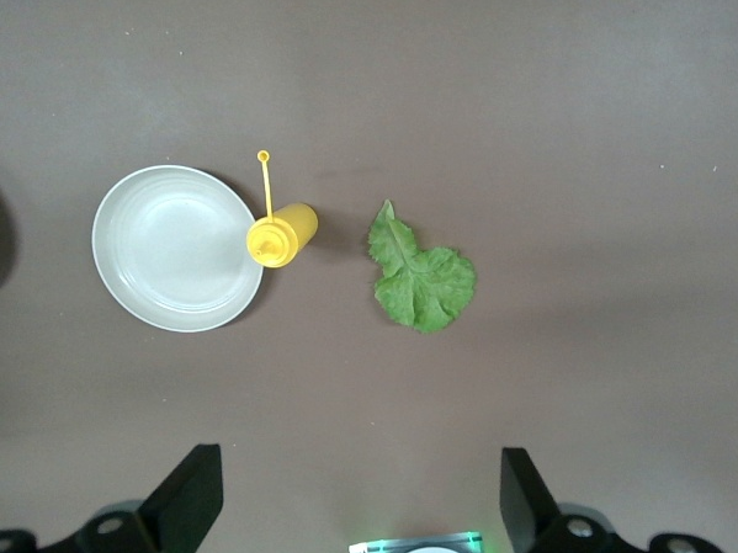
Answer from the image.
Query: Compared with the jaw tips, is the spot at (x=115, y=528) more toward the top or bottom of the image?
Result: Bottom.
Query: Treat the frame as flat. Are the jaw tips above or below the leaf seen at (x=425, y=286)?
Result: Below.
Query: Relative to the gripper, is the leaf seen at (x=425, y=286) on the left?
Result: No.
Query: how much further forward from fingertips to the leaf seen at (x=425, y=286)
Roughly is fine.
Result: 43 cm.
